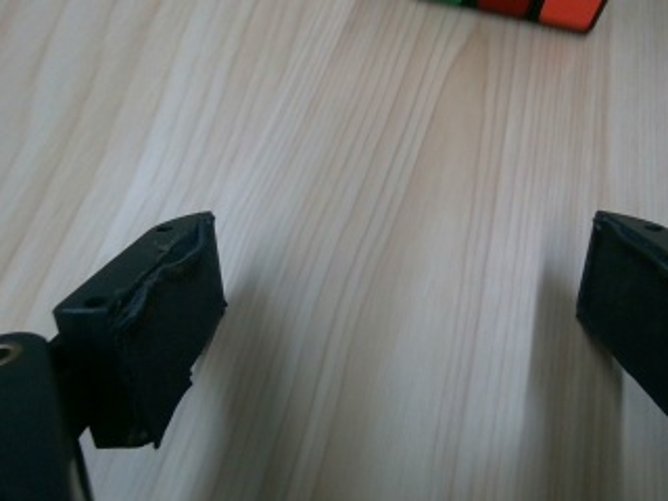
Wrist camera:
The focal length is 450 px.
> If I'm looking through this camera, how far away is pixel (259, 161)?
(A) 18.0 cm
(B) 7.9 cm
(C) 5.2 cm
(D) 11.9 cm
(D) 11.9 cm
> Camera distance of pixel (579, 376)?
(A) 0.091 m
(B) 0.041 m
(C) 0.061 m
(A) 0.091 m
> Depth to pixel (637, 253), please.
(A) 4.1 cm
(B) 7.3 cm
(B) 7.3 cm
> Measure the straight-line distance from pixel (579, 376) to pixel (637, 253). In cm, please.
3.1 cm.
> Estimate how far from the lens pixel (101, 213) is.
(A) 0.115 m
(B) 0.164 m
(A) 0.115 m
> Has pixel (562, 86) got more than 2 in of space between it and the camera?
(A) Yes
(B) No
(A) Yes
